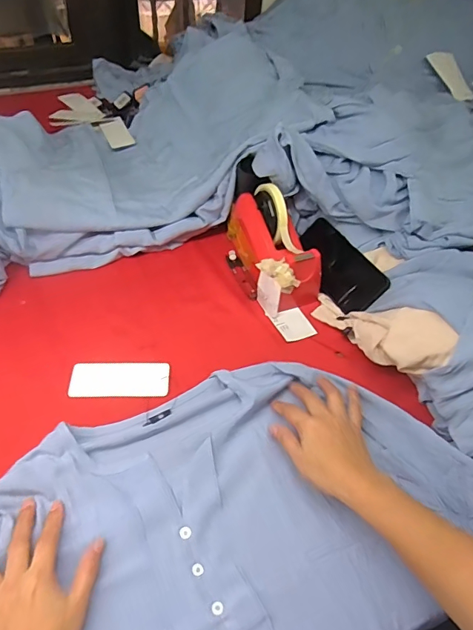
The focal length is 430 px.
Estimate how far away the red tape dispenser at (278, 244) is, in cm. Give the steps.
Edge pixels: (240, 194), (309, 304)
Real size: about 19.9 cm
Size in the image = sqrt((309 - 240)^2 + (304 - 194)^2) = 130 px
Distance from the camera = focal length * real size / size in the image = 430 * 19.9 / 130 = 65.8 cm
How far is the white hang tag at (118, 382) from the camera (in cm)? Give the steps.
Edge pixels: (69, 380), (169, 380)
Real size: about 12.8 cm
Size in the image = 169 - 69 = 100 px
Distance from the camera = focal length * real size / size in the image = 430 * 12.8 / 100 = 55.0 cm
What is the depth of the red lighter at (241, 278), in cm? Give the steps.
Edge pixels: (228, 252), (256, 299)
Real size: about 8.7 cm
Size in the image = sqrt((256 - 228)^2 + (299 - 252)^2) = 55 px
Distance from the camera = focal length * real size / size in the image = 430 * 8.7 / 55 = 68.0 cm
